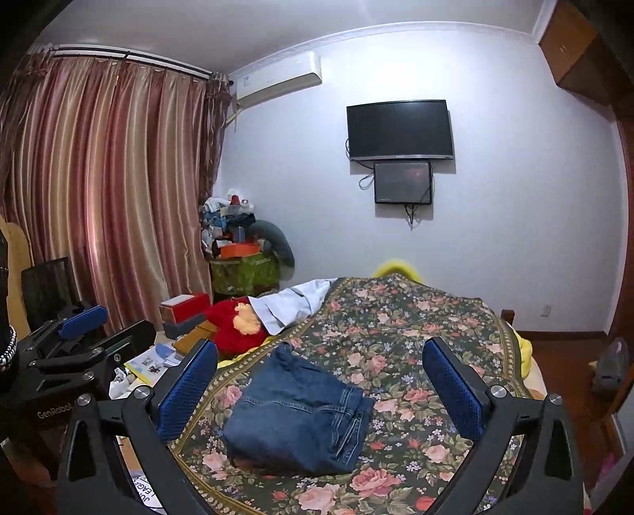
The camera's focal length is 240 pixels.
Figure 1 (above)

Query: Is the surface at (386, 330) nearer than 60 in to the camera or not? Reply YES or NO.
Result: YES
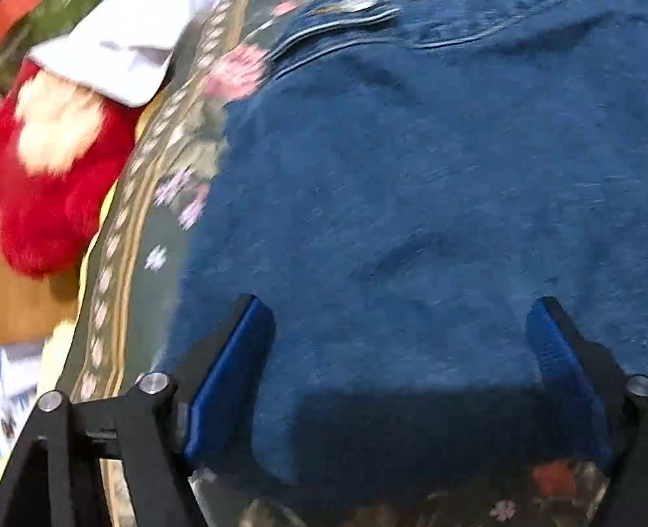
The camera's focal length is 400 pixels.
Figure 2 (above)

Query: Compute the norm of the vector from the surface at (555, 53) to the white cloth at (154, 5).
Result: approx. 16.9 in
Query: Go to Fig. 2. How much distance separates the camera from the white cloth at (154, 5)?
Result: approx. 14.5 in
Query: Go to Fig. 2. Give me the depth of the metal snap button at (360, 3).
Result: approx. 6.8 in
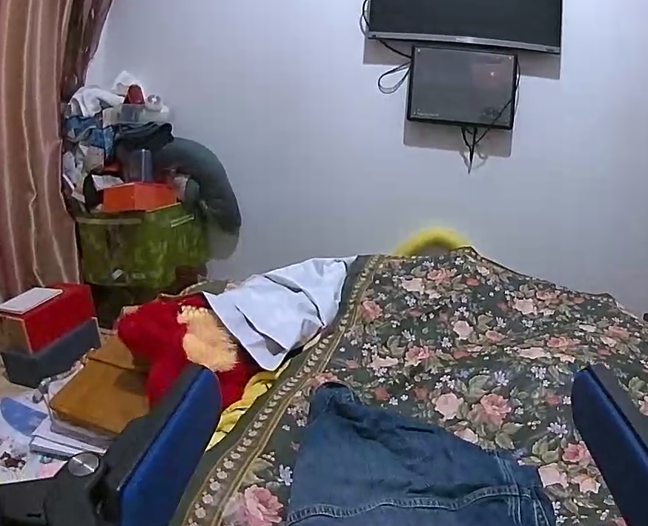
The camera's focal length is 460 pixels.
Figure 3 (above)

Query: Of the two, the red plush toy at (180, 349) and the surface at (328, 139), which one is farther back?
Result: the surface at (328, 139)
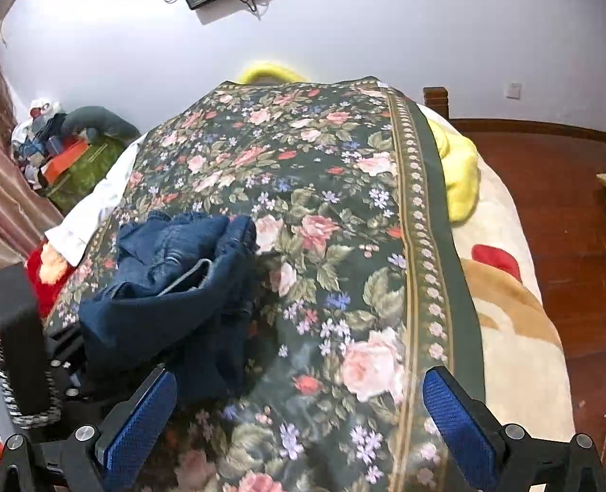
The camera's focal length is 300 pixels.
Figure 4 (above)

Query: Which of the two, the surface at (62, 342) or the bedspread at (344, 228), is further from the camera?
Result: the bedspread at (344, 228)
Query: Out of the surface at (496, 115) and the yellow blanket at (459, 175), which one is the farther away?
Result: the surface at (496, 115)
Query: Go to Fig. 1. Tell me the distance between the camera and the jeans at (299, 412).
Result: approx. 14.8 in
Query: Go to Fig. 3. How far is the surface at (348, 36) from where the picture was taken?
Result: approx. 65.8 in
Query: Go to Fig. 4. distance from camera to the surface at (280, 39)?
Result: approx. 45.3 in
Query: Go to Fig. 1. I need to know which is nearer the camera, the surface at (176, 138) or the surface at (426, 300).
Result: the surface at (426, 300)
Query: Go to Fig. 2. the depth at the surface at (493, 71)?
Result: approx. 6.2 in
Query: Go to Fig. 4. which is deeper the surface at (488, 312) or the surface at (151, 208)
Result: the surface at (151, 208)
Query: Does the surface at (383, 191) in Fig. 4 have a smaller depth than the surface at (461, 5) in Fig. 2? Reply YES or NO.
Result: NO
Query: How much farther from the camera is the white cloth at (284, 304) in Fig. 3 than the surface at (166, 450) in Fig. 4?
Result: 28.8 in
